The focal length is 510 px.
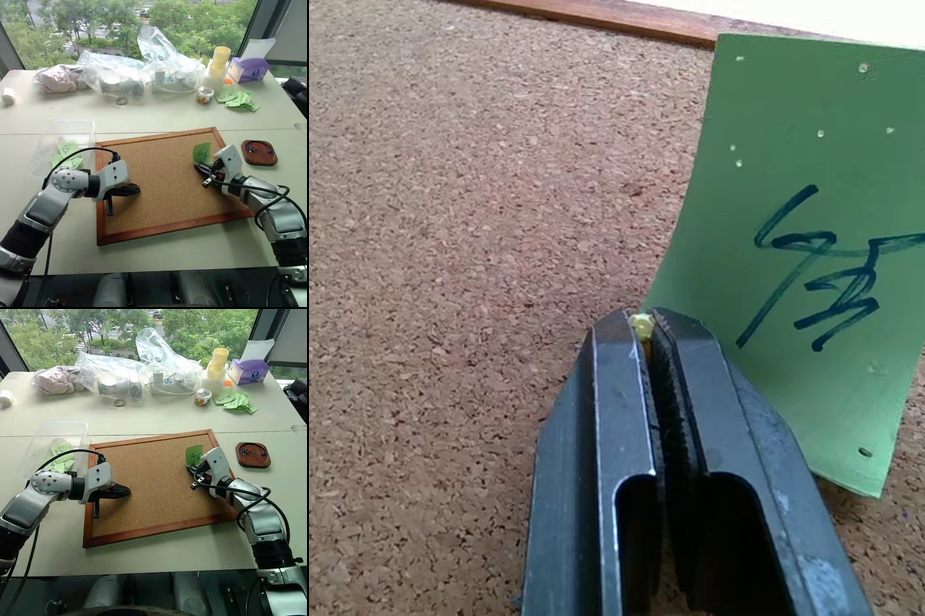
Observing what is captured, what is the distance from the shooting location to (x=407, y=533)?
8.5cm

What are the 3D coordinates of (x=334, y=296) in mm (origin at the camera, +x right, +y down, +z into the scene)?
(-67, -3, 115)

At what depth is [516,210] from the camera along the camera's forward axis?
13.1 centimetres

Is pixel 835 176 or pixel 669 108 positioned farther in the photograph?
pixel 669 108

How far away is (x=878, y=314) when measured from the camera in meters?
0.093

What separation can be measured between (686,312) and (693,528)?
49 millimetres

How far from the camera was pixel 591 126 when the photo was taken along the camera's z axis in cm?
15.0

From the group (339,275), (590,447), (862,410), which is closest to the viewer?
(590,447)

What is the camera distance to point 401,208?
0.132 metres

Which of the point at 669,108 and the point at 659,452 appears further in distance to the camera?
the point at 669,108

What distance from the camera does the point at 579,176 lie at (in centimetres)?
13.8

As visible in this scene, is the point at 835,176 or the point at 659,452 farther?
the point at 835,176

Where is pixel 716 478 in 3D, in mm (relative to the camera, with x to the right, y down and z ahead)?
(12, 20, 60)

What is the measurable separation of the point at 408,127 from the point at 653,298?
0.101 metres

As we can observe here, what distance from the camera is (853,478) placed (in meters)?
0.089

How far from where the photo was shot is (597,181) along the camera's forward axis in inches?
5.38

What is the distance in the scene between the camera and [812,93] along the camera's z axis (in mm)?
91

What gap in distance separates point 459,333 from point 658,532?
0.215ft

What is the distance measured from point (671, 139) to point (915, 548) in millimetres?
112

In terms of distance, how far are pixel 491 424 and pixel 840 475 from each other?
63mm

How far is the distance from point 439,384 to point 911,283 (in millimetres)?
91

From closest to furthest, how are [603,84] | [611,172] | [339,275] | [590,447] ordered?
[590,447] < [339,275] < [611,172] < [603,84]

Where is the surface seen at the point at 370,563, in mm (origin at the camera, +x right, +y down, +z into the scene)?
(-42, 43, 82)
